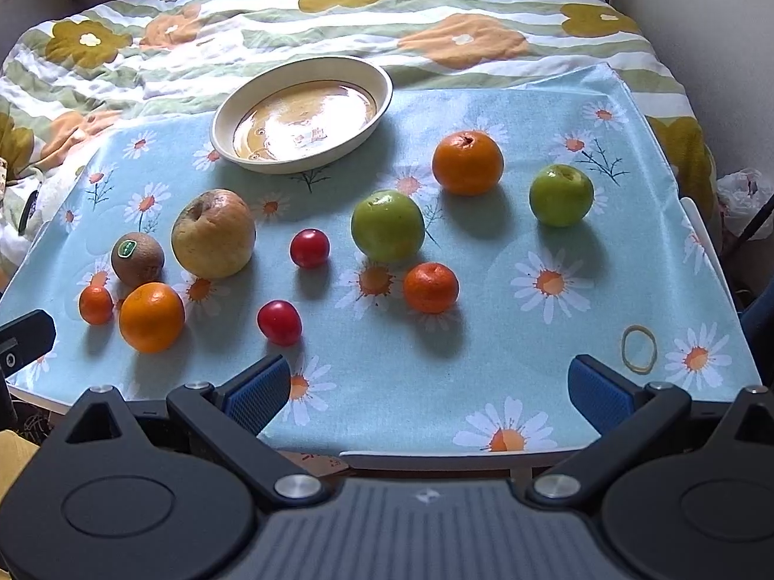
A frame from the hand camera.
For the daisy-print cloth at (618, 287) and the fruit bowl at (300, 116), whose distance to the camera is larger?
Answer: The fruit bowl.
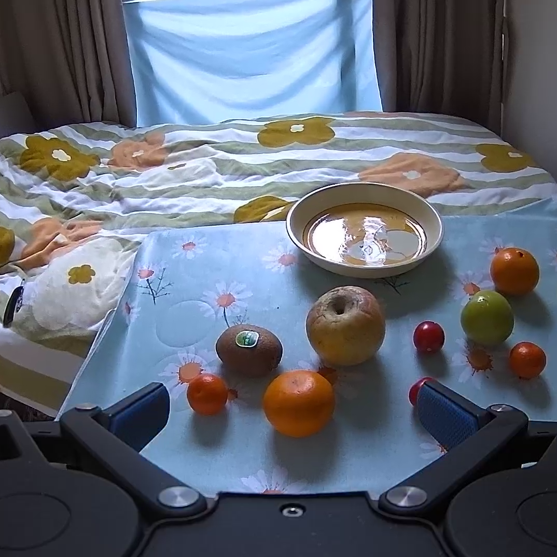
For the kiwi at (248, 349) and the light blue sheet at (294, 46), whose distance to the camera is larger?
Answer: The light blue sheet.
